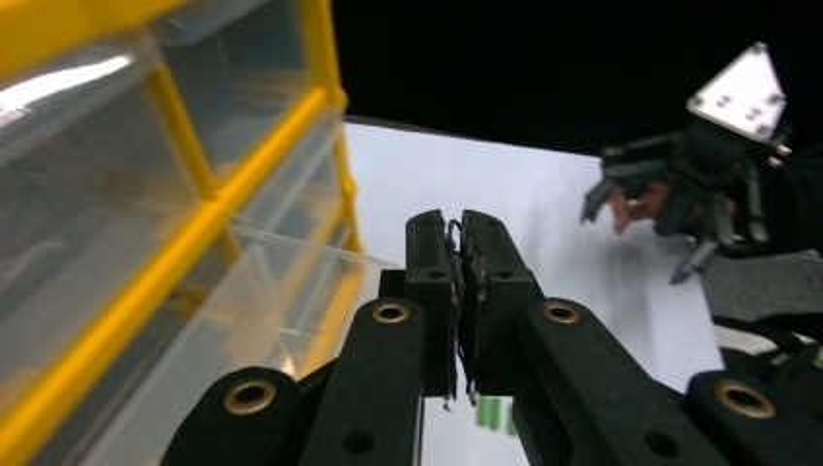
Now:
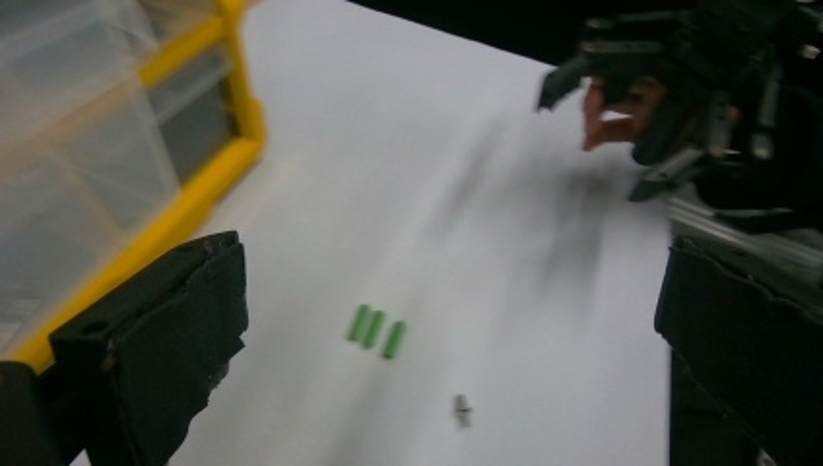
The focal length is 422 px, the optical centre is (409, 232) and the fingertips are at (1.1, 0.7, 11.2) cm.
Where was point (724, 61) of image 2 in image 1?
[714, 170]
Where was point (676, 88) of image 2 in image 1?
[681, 188]
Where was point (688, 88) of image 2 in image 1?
[691, 189]
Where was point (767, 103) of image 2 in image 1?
[753, 198]
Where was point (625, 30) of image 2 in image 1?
[635, 154]
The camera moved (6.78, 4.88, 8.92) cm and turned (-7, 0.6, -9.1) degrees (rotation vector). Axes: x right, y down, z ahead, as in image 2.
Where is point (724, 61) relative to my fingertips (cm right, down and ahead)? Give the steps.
Match in image 1: (714, 170)
Lens distortion: small
Corrected for the turn = (714, 170) rotated by (7, -0.6, 9.1) degrees = (723, 167)
Parallax in y = 167 − 61 = 106 px
Pixels from centre = 167 − 232 = -65 px
Depth = (focal length × move down − pixels from centre × move ahead) ÷ parallax = (422 × 4.88 − (-65) × 8.92) ÷ 106 = (2059.36 − (-579.8)) ÷ 106 = 2639.16 ÷ 106 = 24.9 cm
Right of the camera ≈ 18.9 cm
Down from the camera ≈ -10.3 cm
From the fingertips = (right, down, depth) − fingertips = (18.9, -10.3, 24.9) − (1.1, 0.7, 11.2) = (17.8, -11.0, 13.7) cm
Is that point where the fingertips would close? no
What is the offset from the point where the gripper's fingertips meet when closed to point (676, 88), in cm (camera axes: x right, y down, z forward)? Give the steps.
Match in image 1: (681, 188)
Lens distortion: small
Corrected for the turn = (681, 188) rotated by (7, -0.6, 9.1) degrees = (686, 180)
Parallax in y = 180 − 88 = 92 px
Pixels from centre = 180 − 232 = -52 px
Depth = (focal length × move down − pixels from centre × move ahead) ÷ parallax = (422 × 4.88 − (-52) × 8.92) ÷ 92 = (2059.36 − (-463.84)) ÷ 92 = 2523.2 ÷ 92 = 27.4 cm
Right of the camera ≈ 17.6 cm
Down from the camera ≈ -9.5 cm
From the fingertips = (right, down, depth) − fingertips = (17.6, -9.5, 27.4) − (1.1, 0.7, 11.2) = (16.5, -10.2, 16.2) cm
Is that point where the fingertips would close? no
